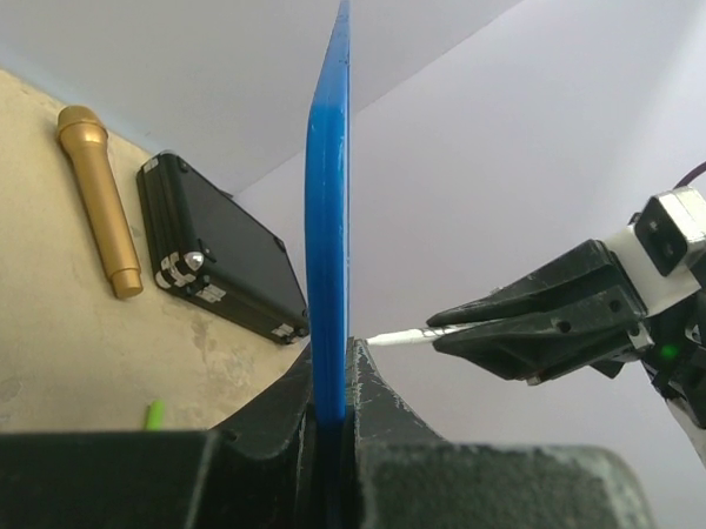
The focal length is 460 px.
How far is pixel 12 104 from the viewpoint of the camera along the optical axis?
486 millimetres

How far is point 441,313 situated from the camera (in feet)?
0.99

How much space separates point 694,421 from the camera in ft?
1.18

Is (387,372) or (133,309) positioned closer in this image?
(133,309)

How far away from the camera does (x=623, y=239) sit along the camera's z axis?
0.970 ft

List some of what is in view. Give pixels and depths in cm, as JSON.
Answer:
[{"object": "gold microphone", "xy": [99, 200], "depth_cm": 48.2}, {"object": "board", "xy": [327, 200], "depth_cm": 7.0}]

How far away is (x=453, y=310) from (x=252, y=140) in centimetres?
66.8

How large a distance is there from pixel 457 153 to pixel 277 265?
1.312ft

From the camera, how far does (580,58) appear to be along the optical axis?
2.729ft

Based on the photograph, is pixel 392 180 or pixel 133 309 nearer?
pixel 133 309

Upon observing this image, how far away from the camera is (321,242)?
0.07 m

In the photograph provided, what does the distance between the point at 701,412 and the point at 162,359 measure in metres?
0.49

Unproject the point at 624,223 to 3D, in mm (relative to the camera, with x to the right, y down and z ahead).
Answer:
(453, -68, 750)

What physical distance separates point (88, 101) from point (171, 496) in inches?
28.35

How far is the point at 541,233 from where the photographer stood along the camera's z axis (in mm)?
789

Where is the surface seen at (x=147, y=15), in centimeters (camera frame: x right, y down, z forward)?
(-25.0, -30.3, 56.5)

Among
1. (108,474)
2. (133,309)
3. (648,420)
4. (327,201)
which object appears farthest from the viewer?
(648,420)

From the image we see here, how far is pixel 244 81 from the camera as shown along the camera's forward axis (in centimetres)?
72.9
